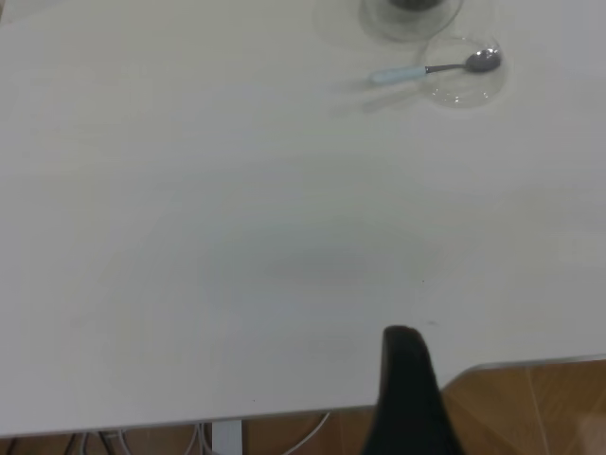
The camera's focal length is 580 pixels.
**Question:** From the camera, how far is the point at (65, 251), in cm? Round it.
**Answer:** about 52 cm

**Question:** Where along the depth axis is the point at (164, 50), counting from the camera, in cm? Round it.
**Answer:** about 61 cm

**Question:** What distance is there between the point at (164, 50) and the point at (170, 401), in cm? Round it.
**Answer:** about 36 cm

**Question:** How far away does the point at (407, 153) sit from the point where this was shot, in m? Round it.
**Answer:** about 0.54 m

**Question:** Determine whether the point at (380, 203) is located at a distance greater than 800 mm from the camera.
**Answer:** no

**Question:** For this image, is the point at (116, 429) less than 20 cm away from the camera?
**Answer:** no

